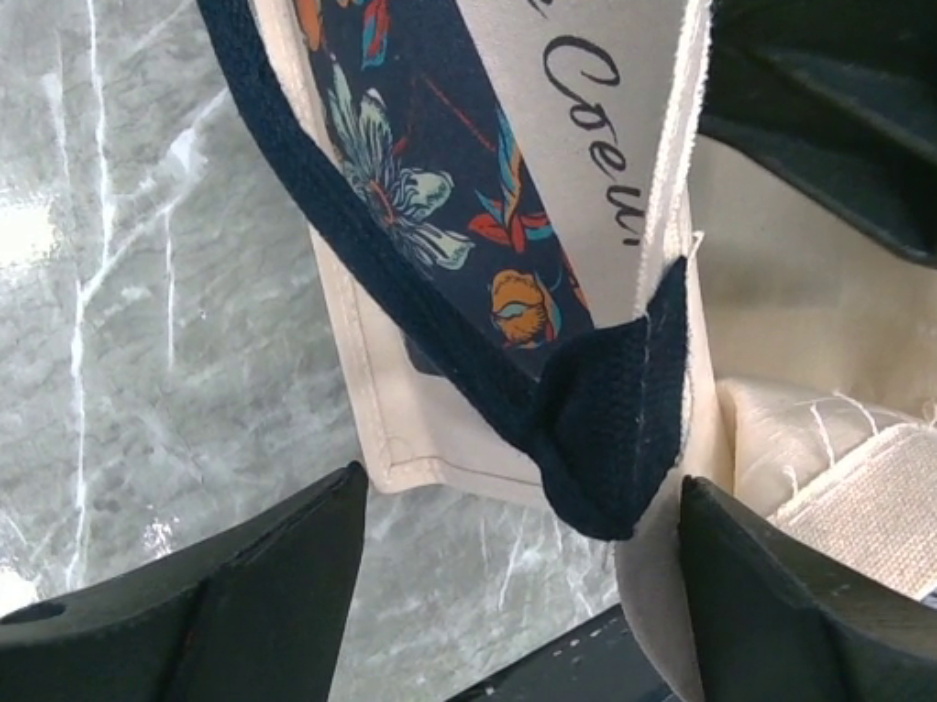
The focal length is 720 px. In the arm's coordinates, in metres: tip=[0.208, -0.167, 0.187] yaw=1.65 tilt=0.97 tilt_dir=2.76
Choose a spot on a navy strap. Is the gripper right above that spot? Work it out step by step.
Navy strap: at (598, 424)
Where the gripper would land: (520, 487)
Error right in the picture ≈ -0.005 m (as if seen from straight overhead; perspective puts the point's pixel right of the landing spot)
Error up in the picture ≈ 0.015 m
Picture right, in the arm's axes = (cos(yaw), sin(yaw)) = (cos(1.65), sin(1.65)) = (-0.079, 0.997)
Picture up, in the arm's axes = (-sin(yaw), cos(yaw)) = (-0.997, -0.079)
Move = error right × picture right + error up × picture up = -0.005 × (-0.079, 0.997) + 0.015 × (-0.997, -0.079) = (-0.015, -0.006) m
Target = tip + move = (0.208, -0.167) + (-0.015, -0.006) = (0.193, -0.173) m
Length of the move = √((-0.015)² + (-0.006)²) = 0.016 m
Lined up (within 0.02 m)? 0.016 < 0.02, so yes
